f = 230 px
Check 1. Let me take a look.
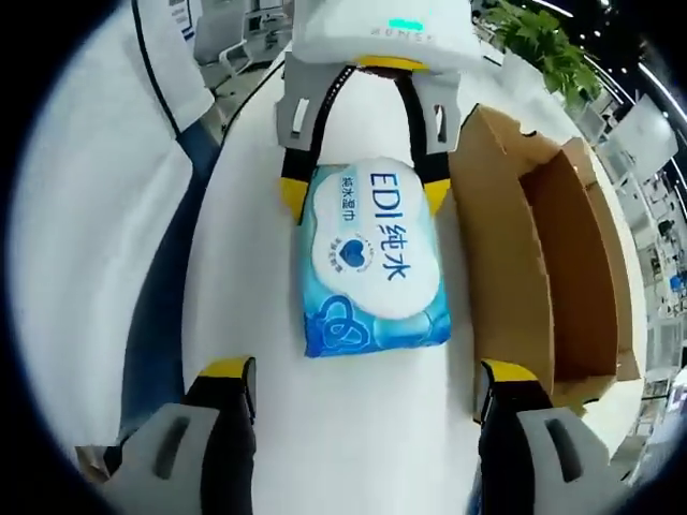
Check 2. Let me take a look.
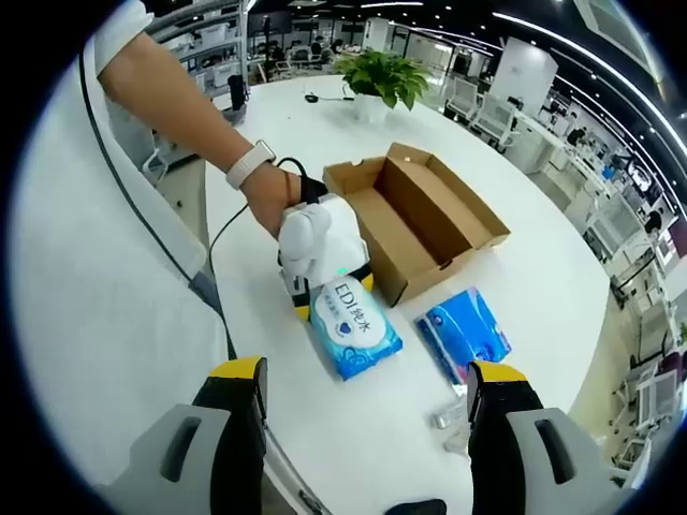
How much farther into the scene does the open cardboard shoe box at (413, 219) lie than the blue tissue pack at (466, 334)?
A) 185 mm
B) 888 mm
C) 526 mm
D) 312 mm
A
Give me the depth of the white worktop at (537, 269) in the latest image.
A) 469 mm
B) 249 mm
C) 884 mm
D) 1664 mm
A
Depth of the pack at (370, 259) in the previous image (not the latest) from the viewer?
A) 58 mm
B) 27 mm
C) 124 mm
C
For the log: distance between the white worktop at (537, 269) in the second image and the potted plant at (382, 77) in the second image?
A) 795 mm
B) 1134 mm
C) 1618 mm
A
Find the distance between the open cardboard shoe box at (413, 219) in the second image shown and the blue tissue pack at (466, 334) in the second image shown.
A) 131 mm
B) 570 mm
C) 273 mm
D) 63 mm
C
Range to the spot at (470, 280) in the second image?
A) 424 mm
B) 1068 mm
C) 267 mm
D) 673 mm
A
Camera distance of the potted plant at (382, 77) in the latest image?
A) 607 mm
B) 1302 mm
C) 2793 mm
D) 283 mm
A
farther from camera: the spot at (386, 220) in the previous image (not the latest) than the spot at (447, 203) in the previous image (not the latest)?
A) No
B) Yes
A
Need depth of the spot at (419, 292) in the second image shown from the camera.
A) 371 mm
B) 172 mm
A
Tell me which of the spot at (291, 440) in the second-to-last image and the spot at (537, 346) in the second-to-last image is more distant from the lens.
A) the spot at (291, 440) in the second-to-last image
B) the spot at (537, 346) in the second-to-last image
A
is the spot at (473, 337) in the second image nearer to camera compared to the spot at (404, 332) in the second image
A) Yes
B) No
A
